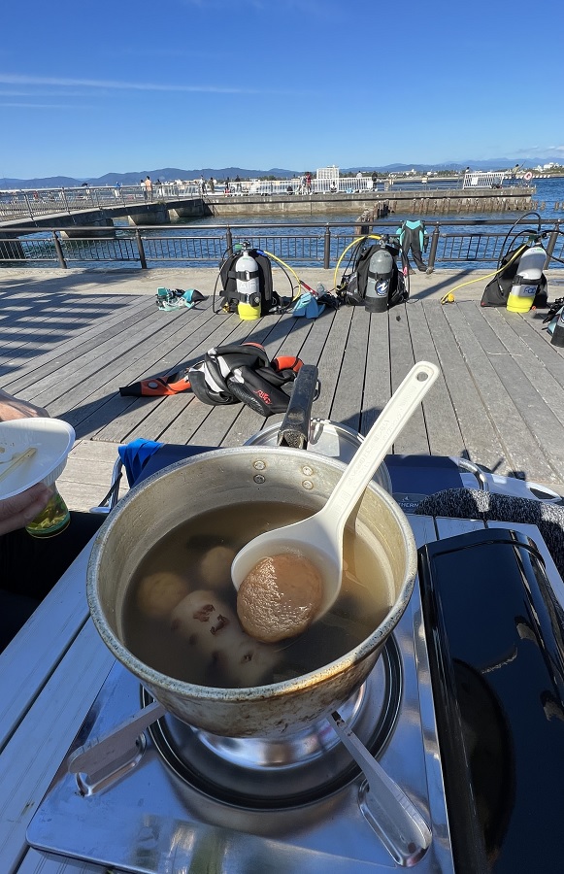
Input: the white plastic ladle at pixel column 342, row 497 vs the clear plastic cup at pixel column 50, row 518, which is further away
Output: The clear plastic cup is more distant.
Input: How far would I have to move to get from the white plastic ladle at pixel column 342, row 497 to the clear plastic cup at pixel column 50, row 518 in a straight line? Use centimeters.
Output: ~34.2 centimetres
